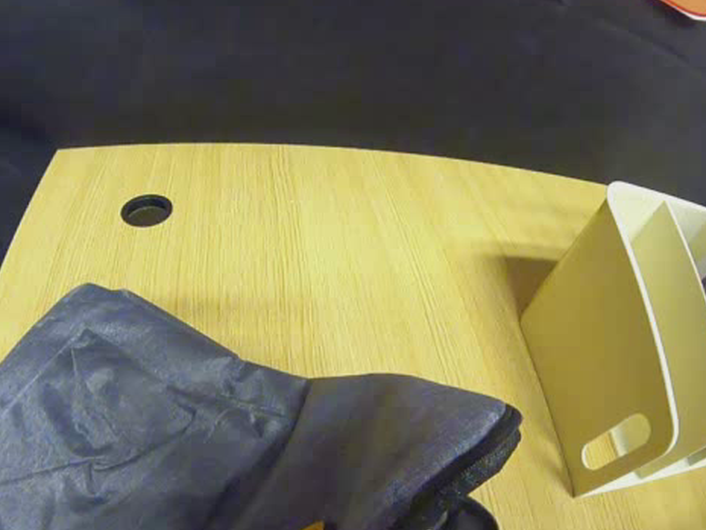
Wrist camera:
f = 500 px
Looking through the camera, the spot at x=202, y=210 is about 0.518 m away.
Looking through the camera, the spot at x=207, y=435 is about 0.313 m away.
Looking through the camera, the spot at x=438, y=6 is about 0.457 m away.
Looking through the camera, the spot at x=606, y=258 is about 0.373 m away.
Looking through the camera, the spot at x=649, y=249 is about 0.410 m away.
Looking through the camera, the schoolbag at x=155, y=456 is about 0.291 m away.
